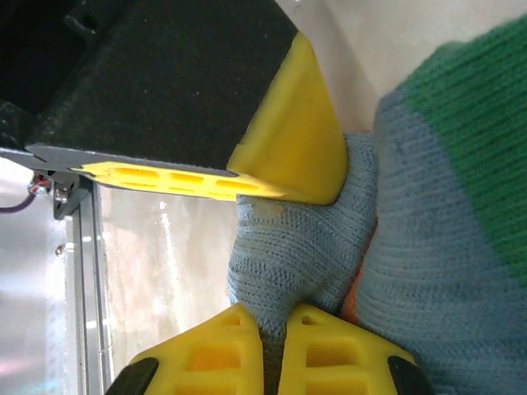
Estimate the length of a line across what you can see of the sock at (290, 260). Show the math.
True size ≈ 3.4 cm
Edge pixels: (233, 252), (355, 269)
Apparent size = √((355 − 233)² + (269 − 252)²) = 123 px
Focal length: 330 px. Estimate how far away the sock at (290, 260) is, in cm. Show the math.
Distance = focal length × true size / apparent size = 330 × 3.4 / 123 = 9.1 cm
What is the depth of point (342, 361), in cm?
7.2
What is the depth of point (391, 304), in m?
0.074
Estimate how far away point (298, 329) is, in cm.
7.5
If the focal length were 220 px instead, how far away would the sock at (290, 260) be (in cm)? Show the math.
Distance = focal length × true size / apparent size = 220 × 3.4 / 123 = 6.1 cm
